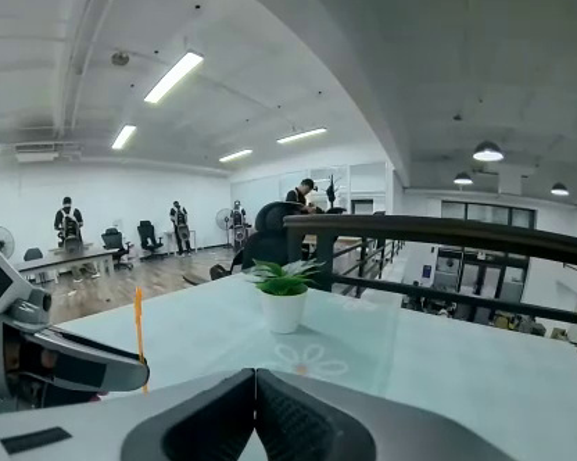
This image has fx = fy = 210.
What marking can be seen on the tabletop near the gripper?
There is a pale flower-like outline on the tabletop.

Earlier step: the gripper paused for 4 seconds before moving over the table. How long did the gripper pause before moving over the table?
4 seconds

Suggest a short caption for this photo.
Gripper view of an upstairs workspace

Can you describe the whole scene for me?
A gripper is above a pale table in a large white-walled room with long ceiling lights. Several people are standing farther back among desks and office chairs. On the right, a dark railing overlooks a lower area with hanging lamps and glass doors.

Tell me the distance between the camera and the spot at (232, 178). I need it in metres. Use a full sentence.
The spot at (232, 178) appears at a camera distance of 6.34 m.

